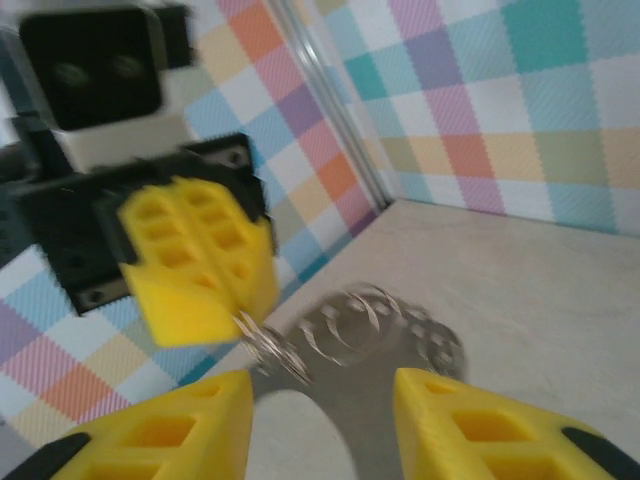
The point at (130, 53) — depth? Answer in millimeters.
135 millimeters
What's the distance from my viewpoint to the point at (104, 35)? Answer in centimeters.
12.7 centimeters
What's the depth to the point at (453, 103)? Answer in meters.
0.635 meters
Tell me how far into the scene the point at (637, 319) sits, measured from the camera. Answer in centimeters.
44.8 centimeters
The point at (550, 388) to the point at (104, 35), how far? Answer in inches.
20.1 inches
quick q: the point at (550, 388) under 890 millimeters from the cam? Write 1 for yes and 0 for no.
1
